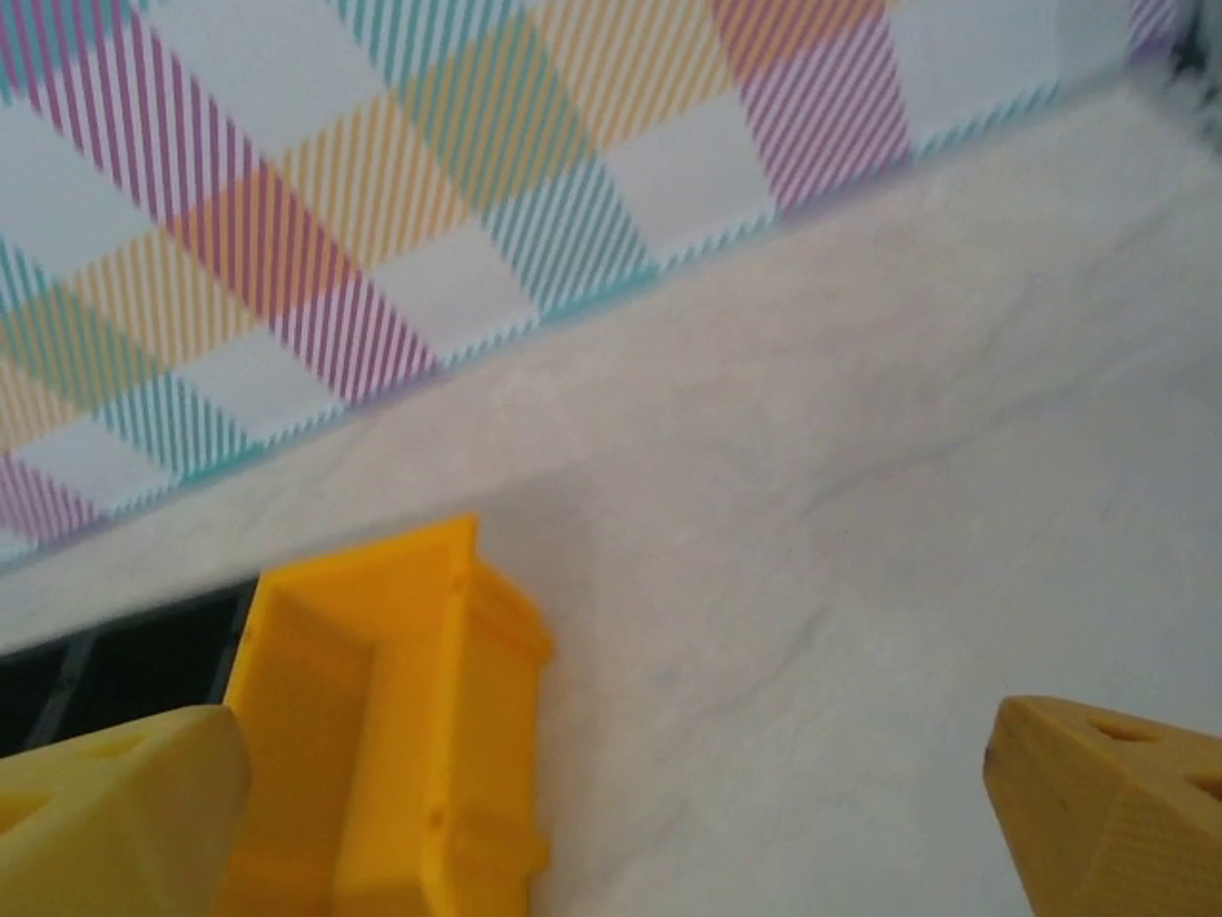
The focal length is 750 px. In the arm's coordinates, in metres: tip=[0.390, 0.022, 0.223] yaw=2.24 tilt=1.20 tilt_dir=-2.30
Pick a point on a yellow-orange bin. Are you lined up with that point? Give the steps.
Yellow-orange bin: pixel (384, 682)
Spot straight below the gripper: below the image
Gap right in the image ≈ -0.215 m
Gap up in the image ≈ 0.129 m
Image right, in the arm's axes = (cos(yaw), sin(yaw)) = (cos(2.24), sin(2.24)) = (-0.620, 0.784)
Image up, in the arm's axes = (-sin(yaw), cos(yaw)) = (-0.784, -0.620)
Move = gap right × image right + gap up × image up = -0.215 × (-0.620, 0.784) + 0.129 × (-0.784, -0.620) = (0.032, -0.249) m
New position = tip + move = (0.390, 0.022) + (0.032, -0.249) = (0.422, -0.227) m
Length of the move = √(0.032² + (-0.249)²) = 0.251 m
Lined up (within 0.02 m)? 0.251 ≥ 0.02, so no
